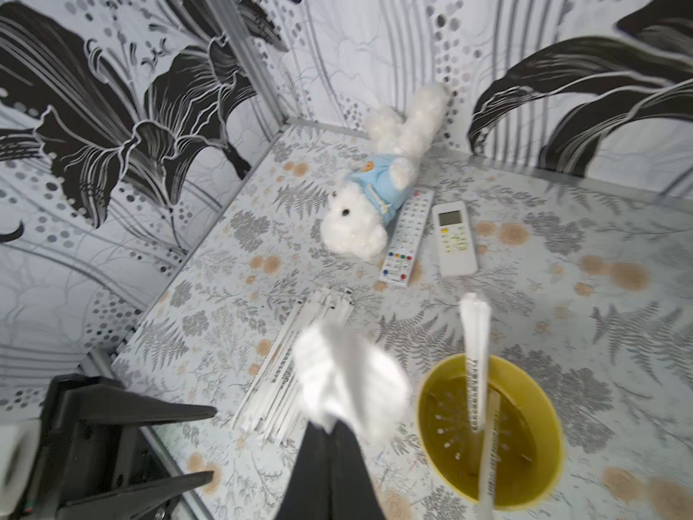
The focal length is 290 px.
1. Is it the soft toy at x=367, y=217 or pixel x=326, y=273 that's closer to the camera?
the soft toy at x=367, y=217
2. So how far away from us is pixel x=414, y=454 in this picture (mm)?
396 millimeters
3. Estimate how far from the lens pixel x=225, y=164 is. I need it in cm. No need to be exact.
76 centimeters
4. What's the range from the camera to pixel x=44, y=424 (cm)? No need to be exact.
17 centimeters
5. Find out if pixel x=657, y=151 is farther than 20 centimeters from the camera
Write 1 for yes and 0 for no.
1
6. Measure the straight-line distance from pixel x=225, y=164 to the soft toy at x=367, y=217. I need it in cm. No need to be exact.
48 centimeters
